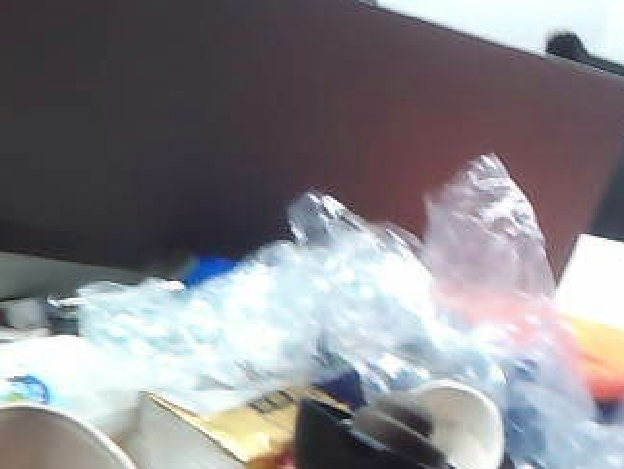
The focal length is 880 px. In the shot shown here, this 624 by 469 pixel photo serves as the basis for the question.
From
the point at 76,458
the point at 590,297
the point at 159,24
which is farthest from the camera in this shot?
the point at 590,297

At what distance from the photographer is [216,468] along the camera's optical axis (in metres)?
0.56

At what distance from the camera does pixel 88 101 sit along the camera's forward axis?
2.417ft

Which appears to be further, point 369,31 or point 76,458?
point 369,31

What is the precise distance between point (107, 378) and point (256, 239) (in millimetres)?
264

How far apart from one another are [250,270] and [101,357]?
0.396 ft

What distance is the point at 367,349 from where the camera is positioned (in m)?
0.60

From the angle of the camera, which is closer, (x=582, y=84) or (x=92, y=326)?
(x=92, y=326)

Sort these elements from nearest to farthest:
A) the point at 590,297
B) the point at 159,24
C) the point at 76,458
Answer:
the point at 76,458
the point at 159,24
the point at 590,297

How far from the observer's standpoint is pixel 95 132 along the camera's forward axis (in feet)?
2.46

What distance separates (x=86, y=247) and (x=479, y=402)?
530 millimetres

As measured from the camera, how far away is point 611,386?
0.74 m

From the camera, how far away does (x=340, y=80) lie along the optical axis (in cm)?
82.1

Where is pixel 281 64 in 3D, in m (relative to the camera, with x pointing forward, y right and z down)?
(0.793, -0.027, -0.154)

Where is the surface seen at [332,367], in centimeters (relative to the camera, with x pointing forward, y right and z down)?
(64.3, 1.5, 9.6)

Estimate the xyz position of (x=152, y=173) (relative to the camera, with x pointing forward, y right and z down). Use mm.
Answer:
(783, -144, -55)

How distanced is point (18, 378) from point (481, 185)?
0.35 metres

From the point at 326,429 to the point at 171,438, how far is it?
0.35 metres

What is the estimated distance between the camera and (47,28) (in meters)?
0.70

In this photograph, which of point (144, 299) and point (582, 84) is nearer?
point (144, 299)

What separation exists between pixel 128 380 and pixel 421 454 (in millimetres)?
383

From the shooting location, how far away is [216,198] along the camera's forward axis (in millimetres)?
817

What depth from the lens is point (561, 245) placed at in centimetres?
100.4
